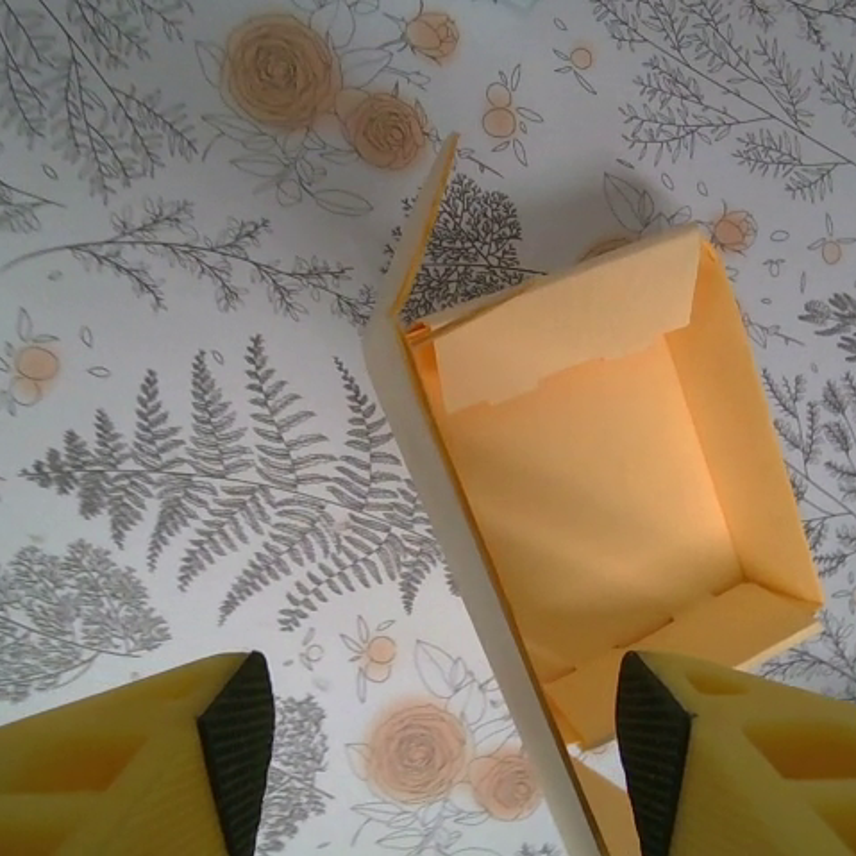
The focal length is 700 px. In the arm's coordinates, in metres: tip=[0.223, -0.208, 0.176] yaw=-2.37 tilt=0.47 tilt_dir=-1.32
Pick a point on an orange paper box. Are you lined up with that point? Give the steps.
Orange paper box: pixel (613, 483)
Spot straight below the gripper: (329, 506)
Gap right in the image ≈ 0.110 m
Gap up in the image ≈ 0.004 m
Image right, in the arm's axes = (cos(yaw), sin(yaw)) = (cos(-2.37), sin(-2.37)) = (-0.717, -0.697)
Image up, in the arm's axes = (-sin(yaw), cos(yaw)) = (0.697, -0.717)
Move = gap right * image right + gap up * image up = 0.110 * (-0.717, -0.697) + 0.004 * (0.697, -0.717) = (-0.076, -0.080) m
New position = tip + move = (0.223, -0.208) + (-0.076, -0.080) = (0.147, -0.288) m
Distance to move = sqrt((-0.076)^2 + (-0.080)^2) = 0.110 m
Lined up (within 0.02 m)? 0.110 >= 0.02, so no
